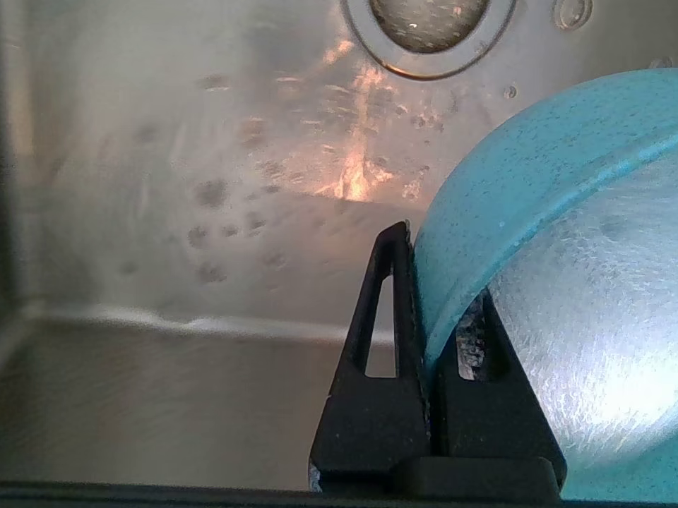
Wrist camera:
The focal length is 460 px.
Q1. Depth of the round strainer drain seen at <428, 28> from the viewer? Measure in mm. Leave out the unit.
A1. 294

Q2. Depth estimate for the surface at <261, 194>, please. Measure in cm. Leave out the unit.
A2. 32.2

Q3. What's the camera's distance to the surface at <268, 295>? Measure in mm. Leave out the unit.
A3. 351

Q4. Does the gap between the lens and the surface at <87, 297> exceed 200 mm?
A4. Yes.

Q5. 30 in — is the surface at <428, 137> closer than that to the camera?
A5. Yes.

